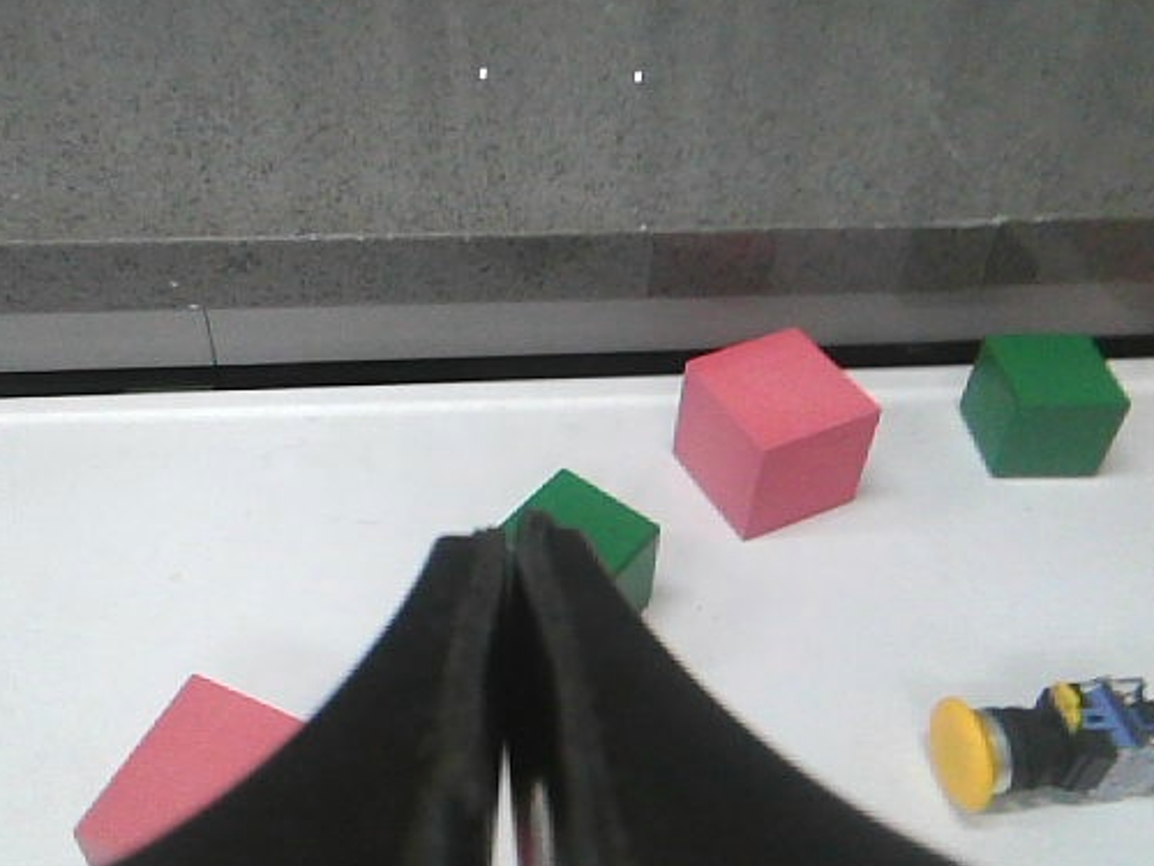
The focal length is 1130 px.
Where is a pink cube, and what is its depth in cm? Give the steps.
Position in the image: (774, 430)
Edge pixels: (682, 464), (865, 395)
Apparent size = sqrt((865 - 682)^2 + (464 - 395)^2) = 196 px
True size: about 8.8 cm
Distance from the camera = focal length * true size / apparent size = 1130 * 8.8 / 196 = 50.7 cm
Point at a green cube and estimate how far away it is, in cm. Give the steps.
Position in the image: (1046, 405)
Edge pixels: (961, 406), (1127, 406)
Apparent size = 1127 - 961 = 166 px
True size: about 7.3 cm
Distance from the camera = focal length * true size / apparent size = 1130 * 7.3 / 166 = 49.7 cm
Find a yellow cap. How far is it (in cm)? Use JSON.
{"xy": [963, 753], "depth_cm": 39.8}
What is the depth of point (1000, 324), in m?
0.571
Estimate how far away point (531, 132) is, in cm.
57.9
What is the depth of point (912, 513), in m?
0.515
